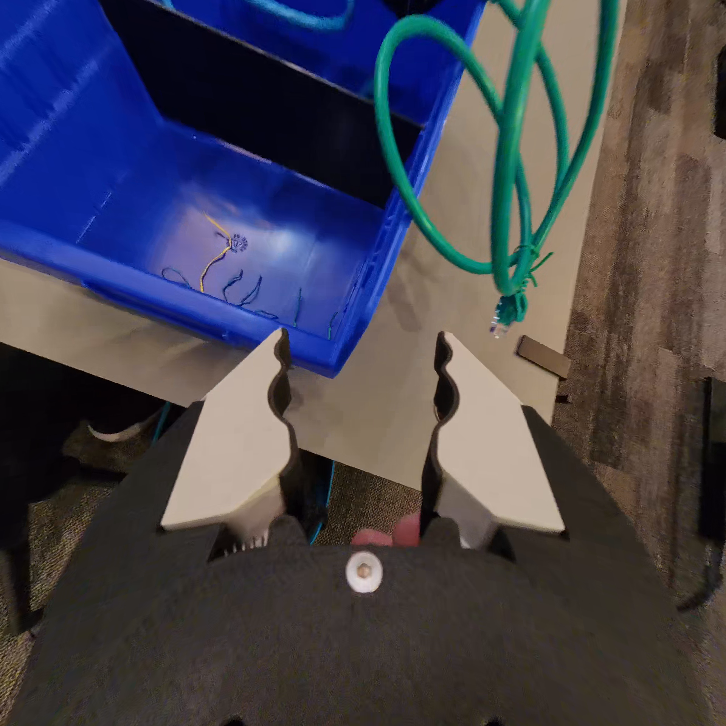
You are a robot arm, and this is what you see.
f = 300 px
how far the spot at pixel column 662, row 535 from the spot at pixel column 681, row 621
I need it in cm. No need to be exact. Tell me briefly.
Answer:
Roughly 25 centimetres.
Camera-to-spot at pixel column 637, row 414 range in cm? No need to be exact. Tell me briefly.
Answer:
107 centimetres or so.
How far is the spot at pixel column 305, row 212 located from the spot at pixel column 153, row 328 in cm? No need to be exact. Tell me briefly.
Answer:
It comes to 14 centimetres.
Give me the range from the camera to the spot at pixel column 153, row 328. I need it in cm. No need to be exact. Tell me briefly.
Answer:
Approximately 20 centimetres.
